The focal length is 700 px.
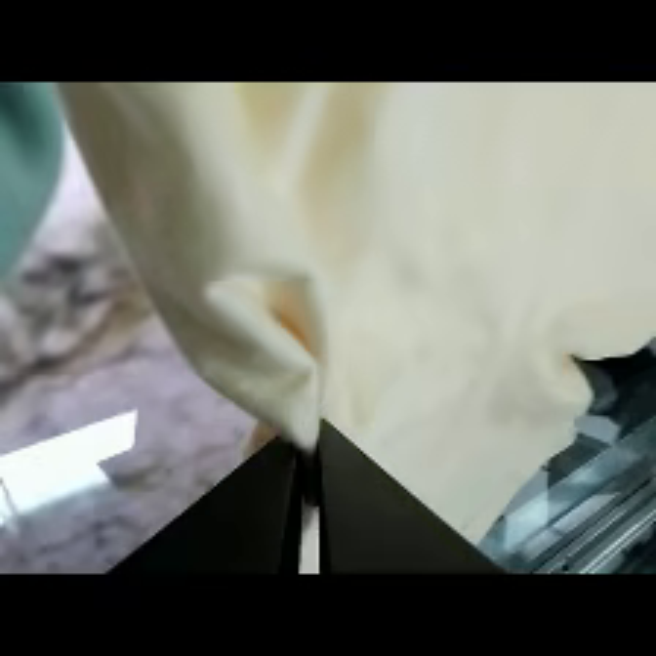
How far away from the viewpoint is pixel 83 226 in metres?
0.144

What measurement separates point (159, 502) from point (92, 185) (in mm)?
95

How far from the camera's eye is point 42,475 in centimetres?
16.8

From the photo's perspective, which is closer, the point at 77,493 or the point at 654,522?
the point at 77,493

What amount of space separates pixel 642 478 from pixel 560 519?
12.3cm

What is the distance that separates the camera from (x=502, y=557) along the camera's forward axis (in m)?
0.406

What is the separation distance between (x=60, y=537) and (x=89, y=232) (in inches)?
3.27

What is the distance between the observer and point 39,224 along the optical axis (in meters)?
0.138

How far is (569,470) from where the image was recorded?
0.413 m

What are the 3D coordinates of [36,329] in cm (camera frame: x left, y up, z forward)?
(5.6, 0.2, 14.7)

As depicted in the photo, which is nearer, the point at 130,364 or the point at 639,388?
the point at 130,364

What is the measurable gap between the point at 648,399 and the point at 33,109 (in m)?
0.436

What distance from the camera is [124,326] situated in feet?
0.532

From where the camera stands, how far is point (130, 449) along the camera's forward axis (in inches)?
7.14

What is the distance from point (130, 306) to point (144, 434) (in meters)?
0.039

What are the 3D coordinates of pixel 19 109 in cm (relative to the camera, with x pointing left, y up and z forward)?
(5.1, 4.0, 12.4)

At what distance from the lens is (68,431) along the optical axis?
0.545 ft

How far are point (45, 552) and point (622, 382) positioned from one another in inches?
14.10

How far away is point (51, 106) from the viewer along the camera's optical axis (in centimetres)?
12.8

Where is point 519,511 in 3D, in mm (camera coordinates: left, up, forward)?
(-118, -95, 389)
